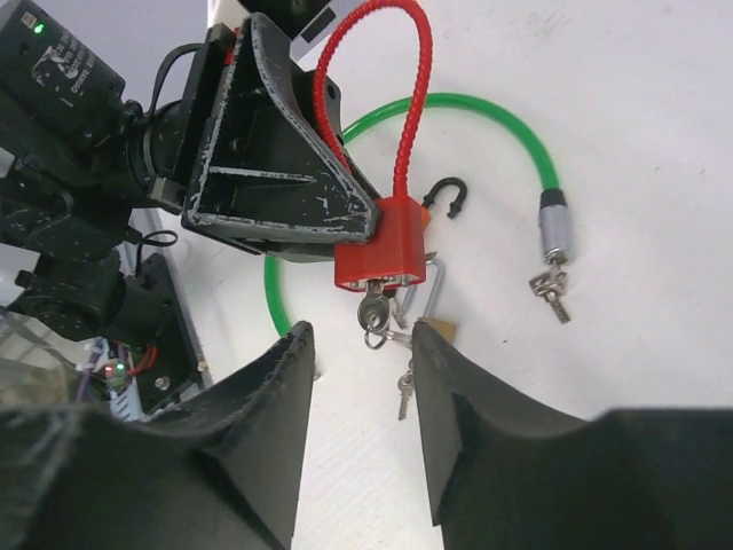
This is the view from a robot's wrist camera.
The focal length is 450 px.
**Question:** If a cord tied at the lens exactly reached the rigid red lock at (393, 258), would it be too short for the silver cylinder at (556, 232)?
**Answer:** Yes

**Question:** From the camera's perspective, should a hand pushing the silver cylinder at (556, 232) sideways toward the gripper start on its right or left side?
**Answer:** Right

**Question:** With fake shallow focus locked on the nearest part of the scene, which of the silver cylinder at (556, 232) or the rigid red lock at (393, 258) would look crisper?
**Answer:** The rigid red lock

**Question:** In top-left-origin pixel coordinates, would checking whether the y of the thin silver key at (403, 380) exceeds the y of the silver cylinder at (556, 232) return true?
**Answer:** Yes

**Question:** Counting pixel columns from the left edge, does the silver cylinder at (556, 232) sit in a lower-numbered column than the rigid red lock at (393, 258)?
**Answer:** No

